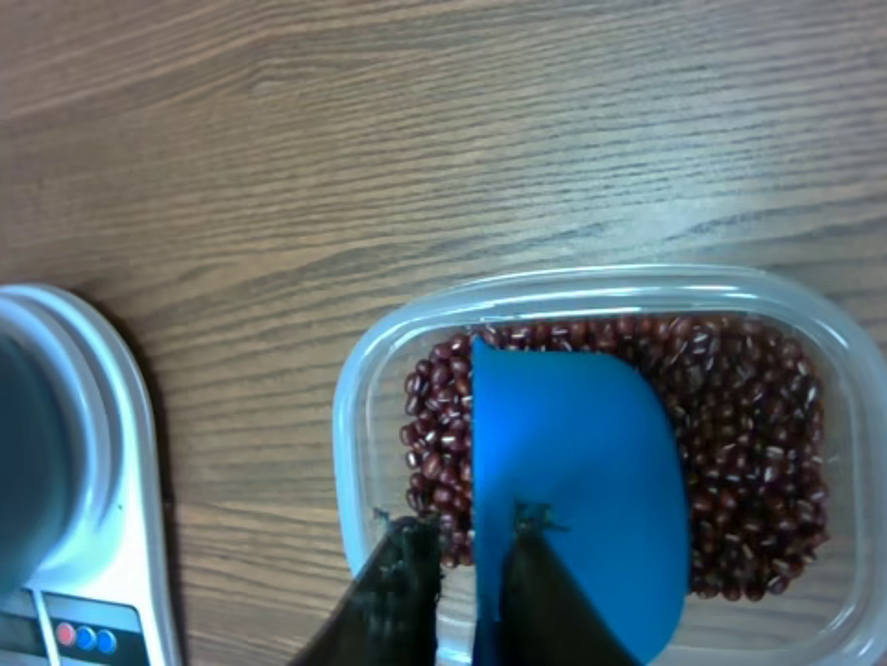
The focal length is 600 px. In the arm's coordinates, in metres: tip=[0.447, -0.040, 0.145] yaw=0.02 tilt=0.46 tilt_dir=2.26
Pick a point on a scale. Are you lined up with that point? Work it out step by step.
Scale: pixel (87, 616)
Where the gripper would land: (592, 392)
Error right in the image: about -0.256 m
Error up in the image: about -0.130 m
Image right, in the arm's axes = (cos(yaw), sin(yaw)) = (cos(0.02), sin(0.02)) = (1.000, 0.020)
Image up, in the arm's axes = (-sin(yaw), cos(yaw)) = (-0.020, 1.000)
Move = error right * image right + error up * image up = -0.256 * (1.000, 0.020) + (-0.130) * (-0.020, 1.000) = (-0.253, -0.135) m
Target = tip + move = (0.447, -0.040) + (-0.253, -0.135) = (0.194, -0.175) m
Length of the move = sqrt((-0.253)^2 + (-0.135)^2) = 0.287 m
Lined up (within 0.02 m)? 0.287 >= 0.02, so no
